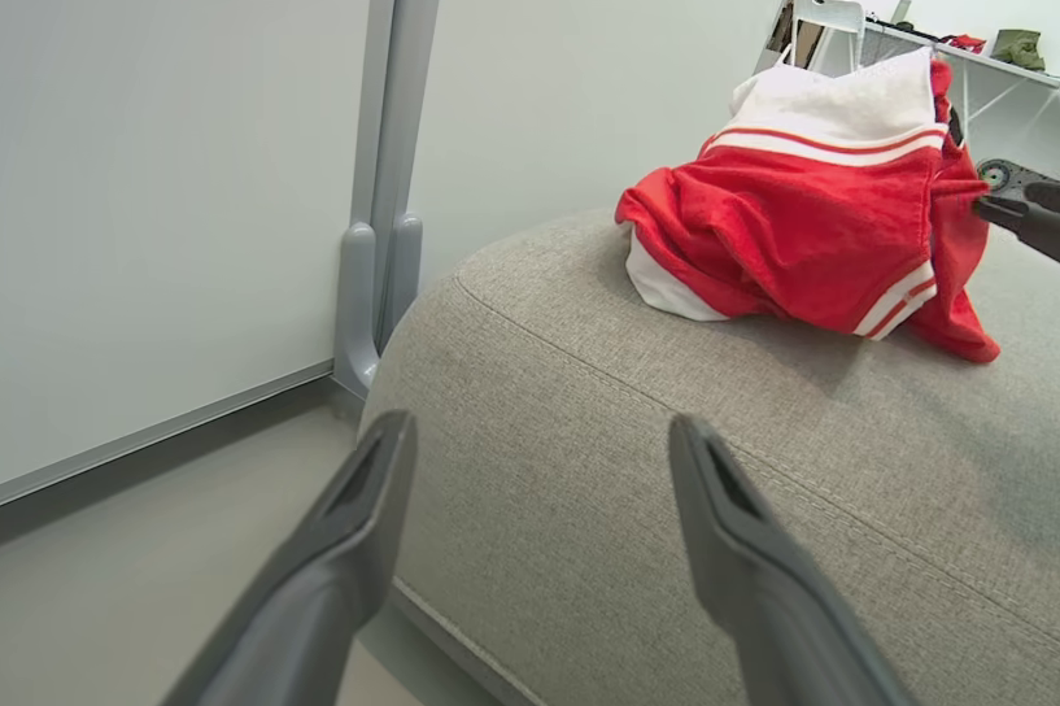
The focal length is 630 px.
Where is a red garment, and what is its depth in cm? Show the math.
Position in the image: (814, 226)
Endpoints: (633, 229), (969, 205)
Span in the image = sqrt((969 - 633)**2 + (229 - 205)**2) = 337 px
True span ~ 17.3 cm
Depth = focal length * true span / span in the image = 630 * 17.3 / 337 = 32.3 cm
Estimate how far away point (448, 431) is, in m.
0.366
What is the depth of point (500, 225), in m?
0.837
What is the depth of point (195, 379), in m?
0.564
